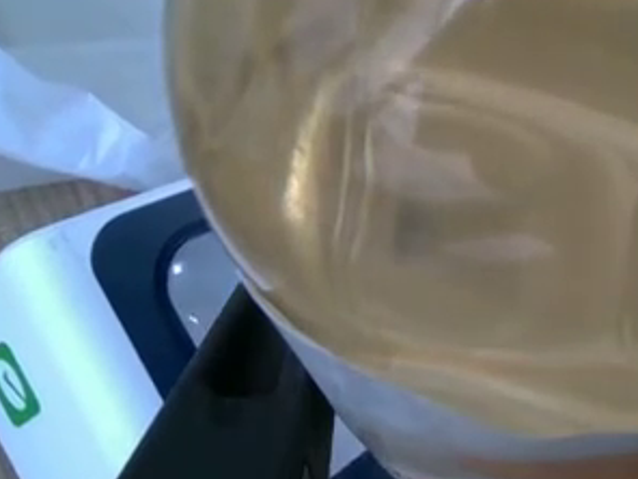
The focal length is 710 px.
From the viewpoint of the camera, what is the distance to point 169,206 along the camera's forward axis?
0.571 feet

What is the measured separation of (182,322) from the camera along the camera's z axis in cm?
16.6

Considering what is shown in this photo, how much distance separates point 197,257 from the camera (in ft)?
0.577

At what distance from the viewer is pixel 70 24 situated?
243mm

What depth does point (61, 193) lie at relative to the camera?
0.704 feet

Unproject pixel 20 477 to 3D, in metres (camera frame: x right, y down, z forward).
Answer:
(-0.069, 0.056, 0.185)

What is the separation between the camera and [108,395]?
0.157 meters

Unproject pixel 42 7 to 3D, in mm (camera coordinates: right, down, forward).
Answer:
(-86, -74, 241)

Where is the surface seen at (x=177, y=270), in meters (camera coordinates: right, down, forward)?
(-0.031, 0.007, 0.171)

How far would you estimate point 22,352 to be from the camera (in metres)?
0.166

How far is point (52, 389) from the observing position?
163 mm

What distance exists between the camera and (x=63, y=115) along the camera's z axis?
17.8 centimetres
